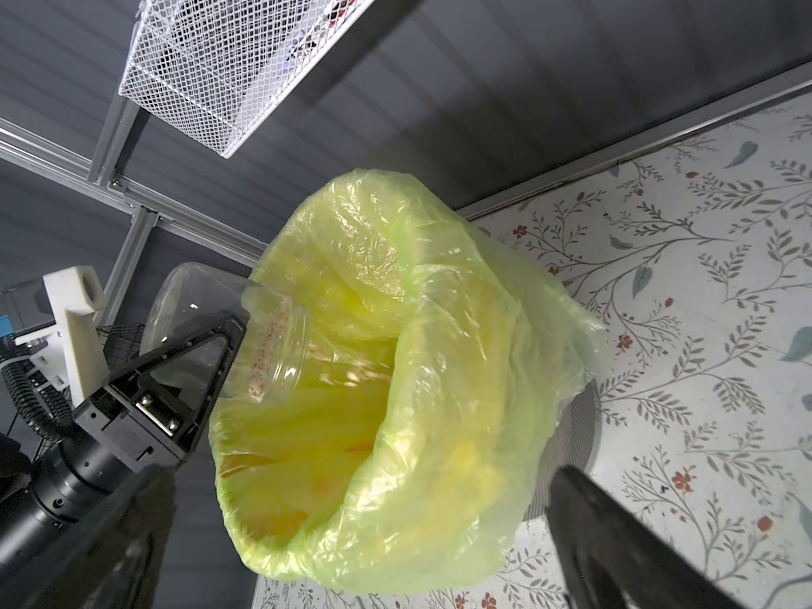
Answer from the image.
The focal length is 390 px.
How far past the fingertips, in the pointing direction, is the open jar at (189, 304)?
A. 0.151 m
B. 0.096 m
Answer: A.
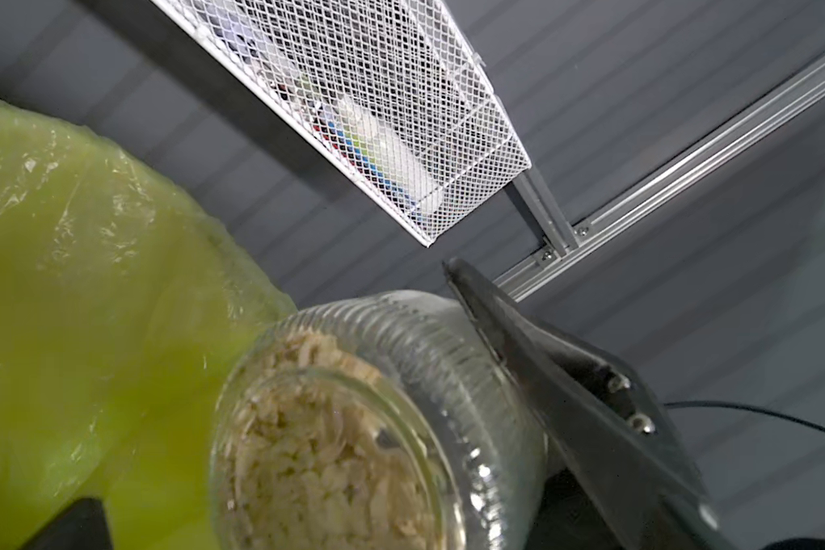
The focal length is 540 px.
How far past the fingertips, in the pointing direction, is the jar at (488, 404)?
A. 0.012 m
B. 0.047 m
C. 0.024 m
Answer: C.
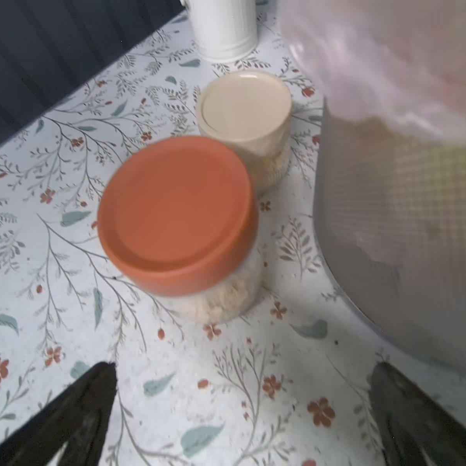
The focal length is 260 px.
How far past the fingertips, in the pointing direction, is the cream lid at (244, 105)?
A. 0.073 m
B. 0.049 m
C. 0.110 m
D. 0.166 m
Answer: D.
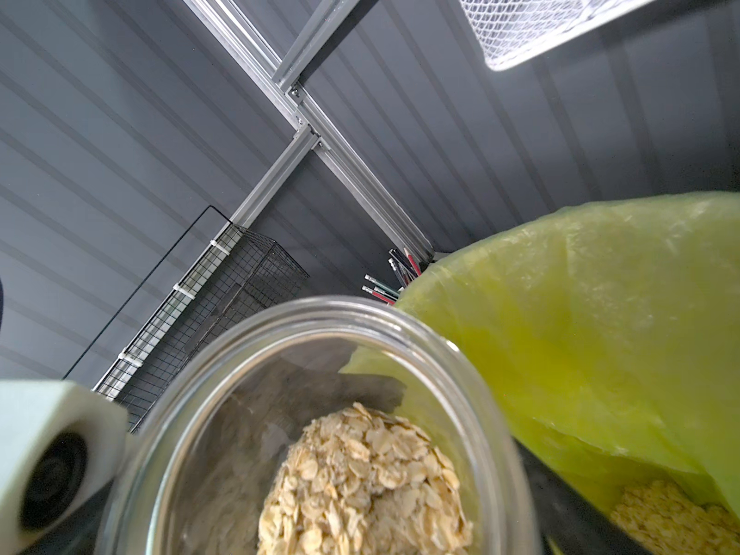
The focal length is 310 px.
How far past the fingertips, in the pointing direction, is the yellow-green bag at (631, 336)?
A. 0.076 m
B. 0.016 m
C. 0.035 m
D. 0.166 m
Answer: A.
